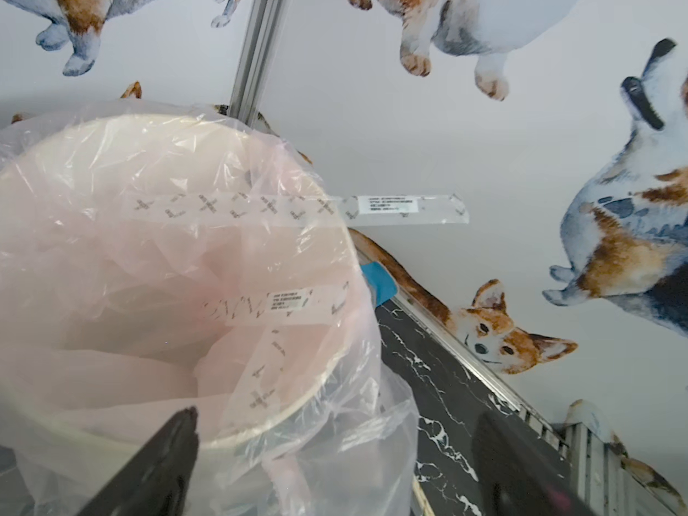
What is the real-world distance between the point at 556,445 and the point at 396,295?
0.31 meters

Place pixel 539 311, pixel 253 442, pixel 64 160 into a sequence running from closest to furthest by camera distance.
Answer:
pixel 253 442 → pixel 64 160 → pixel 539 311

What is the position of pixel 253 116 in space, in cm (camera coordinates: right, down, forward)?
(-15.8, -23.1, 62.0)

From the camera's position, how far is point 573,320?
1.678 ft

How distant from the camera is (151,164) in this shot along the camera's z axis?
22.1cm

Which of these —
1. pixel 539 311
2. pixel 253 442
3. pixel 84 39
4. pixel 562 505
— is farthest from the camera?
pixel 539 311

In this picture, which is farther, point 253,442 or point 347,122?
point 347,122

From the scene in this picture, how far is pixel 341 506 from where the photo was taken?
0.17 m

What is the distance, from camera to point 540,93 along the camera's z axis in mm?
399

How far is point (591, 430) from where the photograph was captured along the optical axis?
1.916ft

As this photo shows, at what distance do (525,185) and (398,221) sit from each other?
0.942 feet

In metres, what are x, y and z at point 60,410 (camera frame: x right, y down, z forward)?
(-0.103, 0.051, 0.138)

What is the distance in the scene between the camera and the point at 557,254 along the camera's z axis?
478 millimetres

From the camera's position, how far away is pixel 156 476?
0.07 metres

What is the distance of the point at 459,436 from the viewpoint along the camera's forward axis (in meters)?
0.48

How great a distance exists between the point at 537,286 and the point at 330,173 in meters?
0.35

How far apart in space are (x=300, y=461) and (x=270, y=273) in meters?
0.10

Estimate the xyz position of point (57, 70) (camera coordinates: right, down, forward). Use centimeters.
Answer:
(-29.0, -17.9, 35.4)

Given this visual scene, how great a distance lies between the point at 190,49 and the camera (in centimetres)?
46.7

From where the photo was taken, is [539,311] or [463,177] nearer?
[463,177]

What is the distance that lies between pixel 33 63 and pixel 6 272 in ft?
0.98

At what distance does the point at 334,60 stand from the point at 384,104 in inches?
3.73

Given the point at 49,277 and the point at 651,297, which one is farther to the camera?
the point at 651,297
